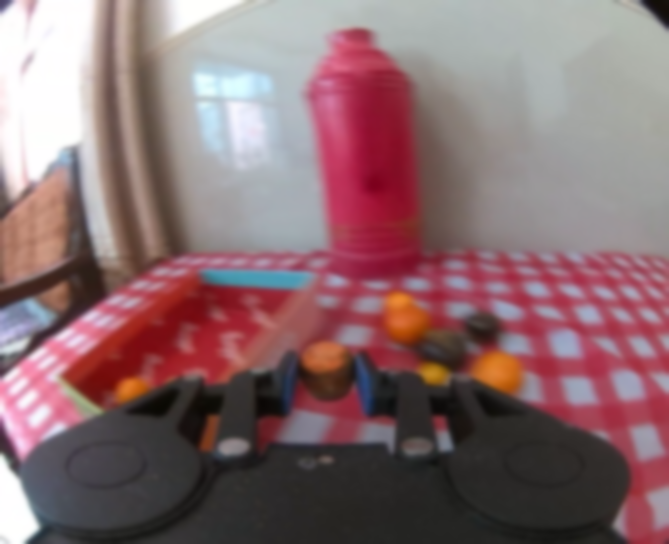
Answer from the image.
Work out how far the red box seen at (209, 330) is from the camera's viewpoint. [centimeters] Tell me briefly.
Estimated at 35.0 cm.
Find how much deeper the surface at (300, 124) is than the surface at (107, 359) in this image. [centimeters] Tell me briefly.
Looks like 27.0 cm.
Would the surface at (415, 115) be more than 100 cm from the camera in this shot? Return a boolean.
false
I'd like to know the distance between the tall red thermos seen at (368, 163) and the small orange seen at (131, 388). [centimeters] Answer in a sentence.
They're about 35.1 cm apart.
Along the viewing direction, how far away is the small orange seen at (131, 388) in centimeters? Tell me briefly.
21.2 cm.
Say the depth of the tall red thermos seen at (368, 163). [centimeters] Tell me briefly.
35.9 cm, roughly.
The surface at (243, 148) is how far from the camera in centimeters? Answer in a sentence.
That's 57.0 cm.
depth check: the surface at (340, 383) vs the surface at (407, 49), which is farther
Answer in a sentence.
The surface at (407, 49) is deeper.
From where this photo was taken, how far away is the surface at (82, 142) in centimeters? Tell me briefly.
52.0 cm from the camera.
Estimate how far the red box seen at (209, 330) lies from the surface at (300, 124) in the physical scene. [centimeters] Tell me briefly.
Around 39.6 cm, point to point.
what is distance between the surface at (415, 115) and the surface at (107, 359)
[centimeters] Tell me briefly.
Best guess: 54.4 cm.
